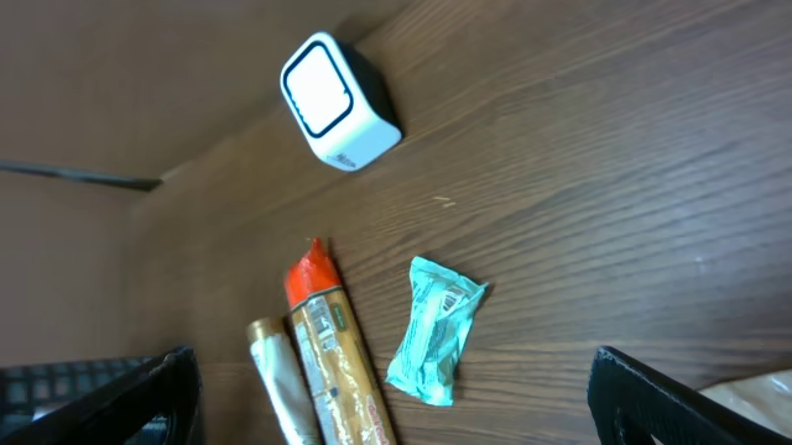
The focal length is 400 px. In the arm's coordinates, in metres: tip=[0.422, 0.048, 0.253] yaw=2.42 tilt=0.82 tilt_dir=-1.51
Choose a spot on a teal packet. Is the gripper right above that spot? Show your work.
Teal packet: at (447, 296)
Where the gripper would land: (606, 299)
Gap right in the picture: about -0.122 m
Gap up in the picture: about -0.002 m
Picture right, in the arm's axes = (cos(yaw), sin(yaw)) = (cos(2.42), sin(2.42)) = (-0.751, 0.661)
Picture up, in the arm's axes = (-sin(yaw), cos(yaw)) = (-0.661, -0.751)
Move = gap right * picture right + gap up * picture up = -0.122 * (-0.751, 0.661) + (-0.002) * (-0.661, -0.751) = (0.093, -0.079) m
Target = tip + move = (0.422, 0.048) + (0.093, -0.079) = (0.515, -0.031) m
Length of the move = sqrt(0.093^2 + (-0.079)^2) = 0.122 m
Lined up (within 0.02 m)? 0.122 >= 0.02, so no
